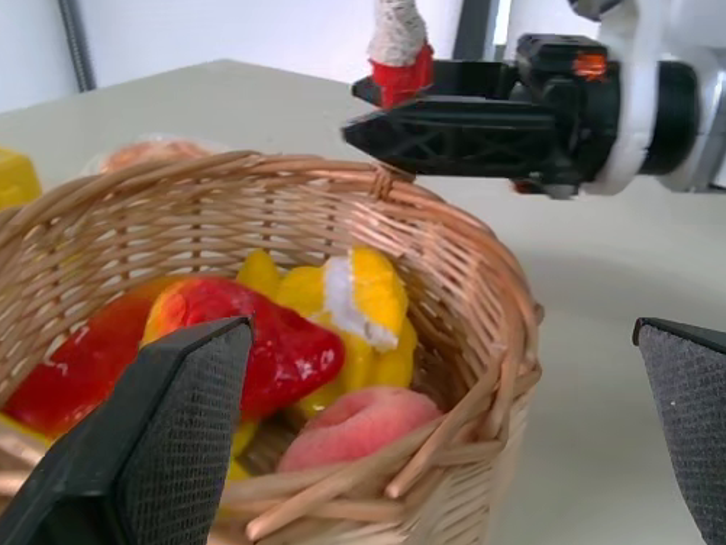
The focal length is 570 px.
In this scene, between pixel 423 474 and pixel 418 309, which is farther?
pixel 418 309

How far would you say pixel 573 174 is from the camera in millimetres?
211

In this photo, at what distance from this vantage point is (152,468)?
6.6 cm

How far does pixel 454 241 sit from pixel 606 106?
0.254 ft

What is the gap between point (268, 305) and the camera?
0.23 metres

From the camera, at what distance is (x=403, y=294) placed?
0.24 meters

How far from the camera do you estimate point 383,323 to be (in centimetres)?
23.0

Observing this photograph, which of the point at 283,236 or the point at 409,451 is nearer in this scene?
the point at 409,451

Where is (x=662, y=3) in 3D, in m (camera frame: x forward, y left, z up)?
(0.193, -0.103, 0.093)

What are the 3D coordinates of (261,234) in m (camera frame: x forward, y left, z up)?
(0.290, 0.050, 0.019)

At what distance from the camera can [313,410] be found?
22.7 cm

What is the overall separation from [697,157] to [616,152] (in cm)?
3.5

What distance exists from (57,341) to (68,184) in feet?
0.21

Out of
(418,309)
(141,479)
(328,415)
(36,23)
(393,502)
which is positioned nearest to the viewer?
(141,479)

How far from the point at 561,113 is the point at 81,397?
8.07 inches

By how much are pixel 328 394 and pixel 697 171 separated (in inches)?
6.62

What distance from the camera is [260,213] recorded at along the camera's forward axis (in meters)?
0.28

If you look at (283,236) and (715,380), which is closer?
(715,380)

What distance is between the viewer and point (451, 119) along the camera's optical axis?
20.0cm

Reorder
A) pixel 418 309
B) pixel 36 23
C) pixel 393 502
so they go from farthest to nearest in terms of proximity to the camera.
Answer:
pixel 36 23 → pixel 418 309 → pixel 393 502

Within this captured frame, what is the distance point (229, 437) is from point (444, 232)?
0.542 ft

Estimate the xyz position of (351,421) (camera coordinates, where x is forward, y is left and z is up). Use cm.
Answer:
(18.2, 0.4, -4.8)

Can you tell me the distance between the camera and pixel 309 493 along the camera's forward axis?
116 millimetres
